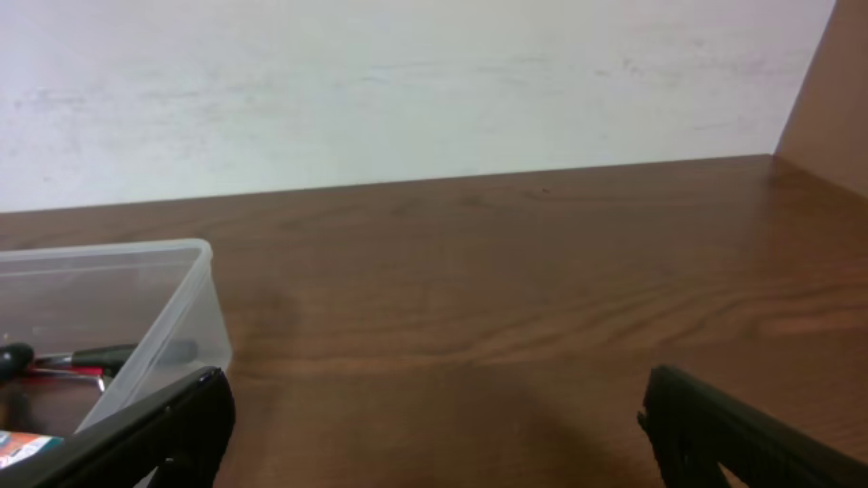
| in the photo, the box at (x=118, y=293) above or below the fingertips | above |
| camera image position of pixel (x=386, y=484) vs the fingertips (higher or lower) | lower |
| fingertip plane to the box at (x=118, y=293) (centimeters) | 20.2 |
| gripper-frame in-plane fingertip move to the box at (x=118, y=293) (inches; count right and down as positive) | (-9.0, 3.8) |
